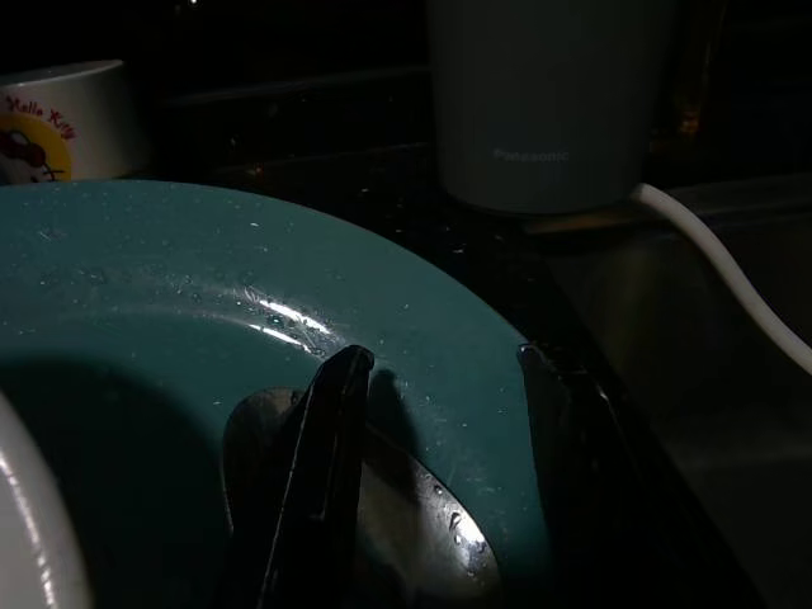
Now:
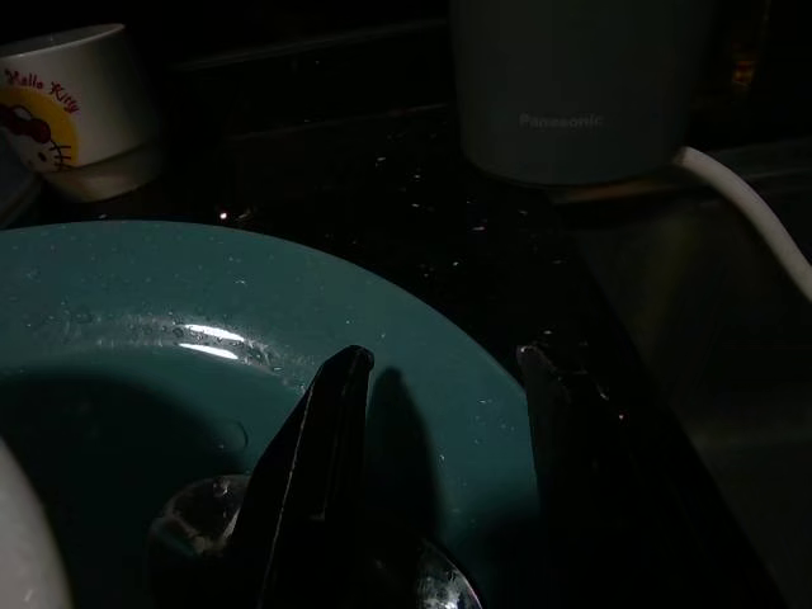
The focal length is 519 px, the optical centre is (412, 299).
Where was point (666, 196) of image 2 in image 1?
[627, 227]
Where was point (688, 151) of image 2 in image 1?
[644, 187]
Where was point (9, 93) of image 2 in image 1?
[8, 119]
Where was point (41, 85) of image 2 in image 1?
[40, 112]
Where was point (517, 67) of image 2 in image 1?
[491, 108]
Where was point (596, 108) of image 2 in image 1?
[563, 145]
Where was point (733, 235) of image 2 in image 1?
[688, 264]
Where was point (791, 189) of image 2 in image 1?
[736, 224]
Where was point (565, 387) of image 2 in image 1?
on the gripper
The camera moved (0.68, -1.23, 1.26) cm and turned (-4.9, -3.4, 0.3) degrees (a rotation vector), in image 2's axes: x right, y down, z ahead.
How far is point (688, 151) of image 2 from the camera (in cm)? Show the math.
Same point in image 1: (644, 187)
Lens distortion: small
Corrected for the turn = (644, 187) rotated by (4.9, 3.4, -0.3) degrees = (687, 134)
Shift in y = 134 − 151 = -17 px
Pixels from centre = 134 − 299 = -165 px
Depth = (focal length × move down − pixels from centre × move ahead) / shift = (519 × (-1.23) − (-165) × 1.26) / (-17) = (-638.37 − (-207.9)) / (-17) = -430.47 / (-17) = 25.3 cm
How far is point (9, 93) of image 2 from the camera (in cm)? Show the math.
Same point in image 1: (8, 119)
Lens distortion: small
Corrected for the turn = (8, 119) rotated by (4.9, 3.4, -0.3) degrees = (42, 79)
Shift in x = 42 − 9 = 33 px
Pixels from centre = 42 − 412 = -370 px
Depth = (focal length × move right − pixels from centre × move ahead) / shift = (519 × 0.68 − (-370) × 1.26) / 33 = (352.92 − (-466.2)) / 33 = 819.12 / 33 = 24.8 cm
